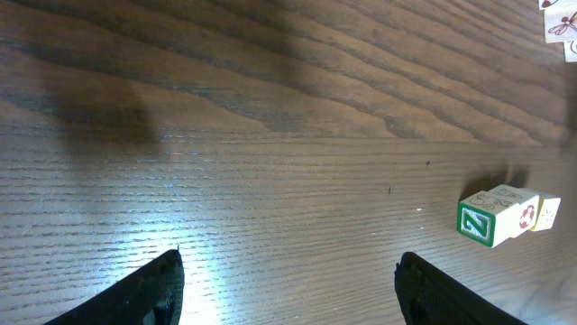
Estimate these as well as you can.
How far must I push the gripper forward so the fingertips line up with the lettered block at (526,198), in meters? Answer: 0.126 m
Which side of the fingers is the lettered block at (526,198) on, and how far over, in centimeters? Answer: right 19.0 cm
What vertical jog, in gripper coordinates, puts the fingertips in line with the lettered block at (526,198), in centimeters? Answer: down 5.6 cm
